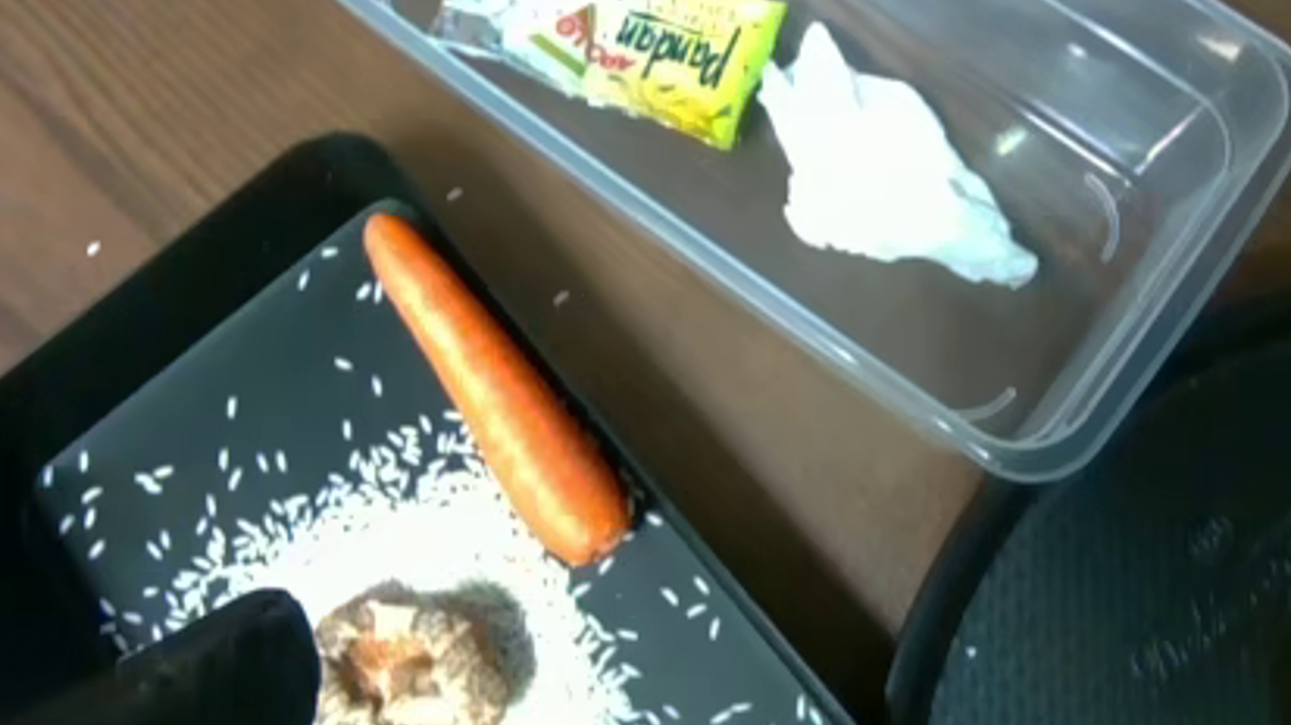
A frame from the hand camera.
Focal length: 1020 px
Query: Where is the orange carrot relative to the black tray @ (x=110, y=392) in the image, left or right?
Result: right
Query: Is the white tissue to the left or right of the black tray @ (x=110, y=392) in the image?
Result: right
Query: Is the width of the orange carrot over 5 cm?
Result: no
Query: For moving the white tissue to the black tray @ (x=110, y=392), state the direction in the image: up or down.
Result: down
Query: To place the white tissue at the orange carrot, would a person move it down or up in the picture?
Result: down
